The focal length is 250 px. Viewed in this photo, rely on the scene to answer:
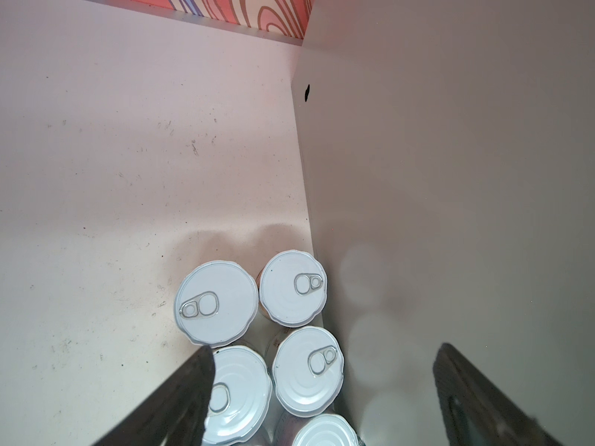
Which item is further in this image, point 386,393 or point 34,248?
point 34,248

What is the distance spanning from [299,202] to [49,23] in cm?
38.3

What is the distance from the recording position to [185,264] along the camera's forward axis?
0.308 meters

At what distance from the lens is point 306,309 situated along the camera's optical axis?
0.872 ft

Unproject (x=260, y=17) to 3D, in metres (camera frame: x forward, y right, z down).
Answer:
(0.441, -0.062, -0.338)

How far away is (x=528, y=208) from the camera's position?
0.323ft

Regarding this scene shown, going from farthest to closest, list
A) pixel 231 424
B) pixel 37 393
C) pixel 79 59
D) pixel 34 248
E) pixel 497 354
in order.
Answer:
pixel 79 59 → pixel 34 248 → pixel 37 393 → pixel 231 424 → pixel 497 354

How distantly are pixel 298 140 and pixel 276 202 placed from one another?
0.343 ft

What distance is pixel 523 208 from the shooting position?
101 mm

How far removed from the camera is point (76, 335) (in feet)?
0.886

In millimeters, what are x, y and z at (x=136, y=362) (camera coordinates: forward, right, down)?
(274, -161, 132)

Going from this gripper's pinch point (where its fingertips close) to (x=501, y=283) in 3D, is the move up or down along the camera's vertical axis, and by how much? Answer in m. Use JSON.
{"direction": "up", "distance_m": 0.022}

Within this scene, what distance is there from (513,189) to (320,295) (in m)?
0.204

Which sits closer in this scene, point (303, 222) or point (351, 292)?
point (351, 292)

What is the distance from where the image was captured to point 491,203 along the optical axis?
11.4 cm

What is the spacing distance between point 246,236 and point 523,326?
28.5cm

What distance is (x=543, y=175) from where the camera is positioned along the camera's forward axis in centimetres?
9.3

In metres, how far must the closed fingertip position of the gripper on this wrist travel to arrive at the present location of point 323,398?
0.189

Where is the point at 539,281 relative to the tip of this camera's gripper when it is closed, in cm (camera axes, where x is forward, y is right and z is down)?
(0.2, 9.4, -2.6)

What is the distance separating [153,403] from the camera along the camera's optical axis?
2.80 inches

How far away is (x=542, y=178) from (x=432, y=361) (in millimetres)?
119

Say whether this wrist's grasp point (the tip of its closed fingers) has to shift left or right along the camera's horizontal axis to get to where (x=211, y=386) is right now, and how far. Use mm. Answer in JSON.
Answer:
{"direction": "left", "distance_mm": 41}

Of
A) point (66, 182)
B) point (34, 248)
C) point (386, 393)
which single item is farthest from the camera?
point (66, 182)

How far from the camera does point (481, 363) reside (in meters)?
0.122

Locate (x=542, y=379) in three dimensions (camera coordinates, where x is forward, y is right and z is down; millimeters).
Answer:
(96, 105, 63)

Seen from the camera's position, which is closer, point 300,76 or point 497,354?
point 497,354

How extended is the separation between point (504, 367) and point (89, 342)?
13.55 inches
